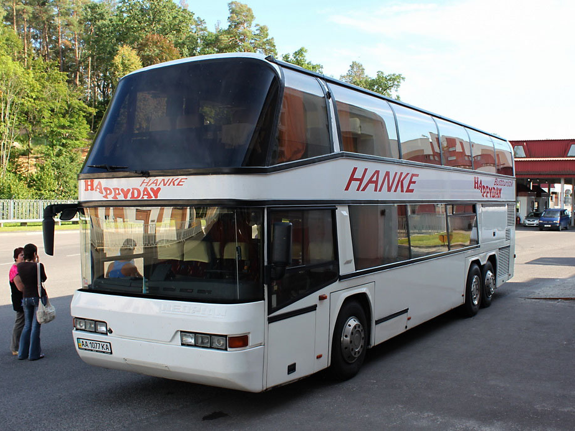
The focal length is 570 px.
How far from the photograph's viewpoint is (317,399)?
5.93 metres

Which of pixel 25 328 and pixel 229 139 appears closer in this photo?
pixel 229 139

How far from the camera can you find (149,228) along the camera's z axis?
18.0ft

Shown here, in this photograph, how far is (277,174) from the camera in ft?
17.8

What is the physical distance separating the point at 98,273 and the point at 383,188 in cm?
380

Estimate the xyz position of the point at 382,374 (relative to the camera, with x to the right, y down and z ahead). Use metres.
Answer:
(1.16, 1.94, 6.93)

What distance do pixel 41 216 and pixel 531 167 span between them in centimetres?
4495

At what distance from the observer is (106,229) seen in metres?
5.75

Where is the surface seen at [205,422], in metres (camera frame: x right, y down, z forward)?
(-0.77, 1.93, 5.25)

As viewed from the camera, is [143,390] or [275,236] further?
[143,390]

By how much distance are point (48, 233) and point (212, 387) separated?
8.07 ft

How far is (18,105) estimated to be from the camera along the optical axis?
4766cm

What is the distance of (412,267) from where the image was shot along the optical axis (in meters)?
8.25

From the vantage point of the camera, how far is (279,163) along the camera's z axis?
18.0ft

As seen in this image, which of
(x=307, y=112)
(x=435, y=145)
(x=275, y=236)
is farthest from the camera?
(x=435, y=145)

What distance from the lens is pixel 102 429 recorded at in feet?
16.6

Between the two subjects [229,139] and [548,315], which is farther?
[548,315]

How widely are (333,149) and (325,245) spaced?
112 centimetres

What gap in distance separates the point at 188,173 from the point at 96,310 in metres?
1.68

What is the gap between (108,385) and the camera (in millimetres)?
6388

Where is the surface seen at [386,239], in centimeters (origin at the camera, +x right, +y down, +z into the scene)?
(133, 32, 759)

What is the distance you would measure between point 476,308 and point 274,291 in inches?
269

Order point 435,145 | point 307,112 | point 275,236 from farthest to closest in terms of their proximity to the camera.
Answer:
1. point 435,145
2. point 307,112
3. point 275,236
